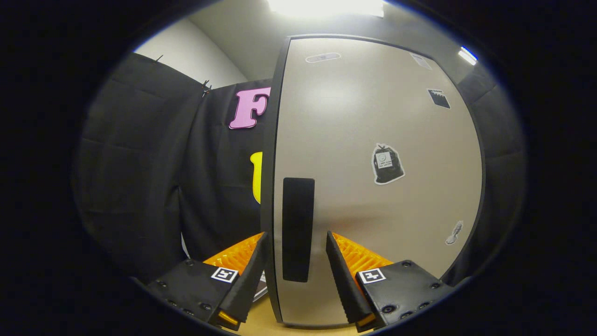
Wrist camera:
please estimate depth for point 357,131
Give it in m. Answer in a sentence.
From the viewpoint of this photo, point 357,131 is 0.165 m away.
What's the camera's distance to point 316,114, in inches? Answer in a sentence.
Along the camera's viewing axis, point 316,114 is 6.9 in out.
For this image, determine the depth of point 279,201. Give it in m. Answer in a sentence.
Point 279,201 lies at roughly 0.173 m from the camera.
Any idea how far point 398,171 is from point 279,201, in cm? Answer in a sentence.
As the crow flies, point 398,171 to point 279,201 is 15.2 cm.
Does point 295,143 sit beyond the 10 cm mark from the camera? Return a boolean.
True
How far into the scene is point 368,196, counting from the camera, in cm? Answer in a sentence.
Point 368,196 sits 15.8 cm from the camera.
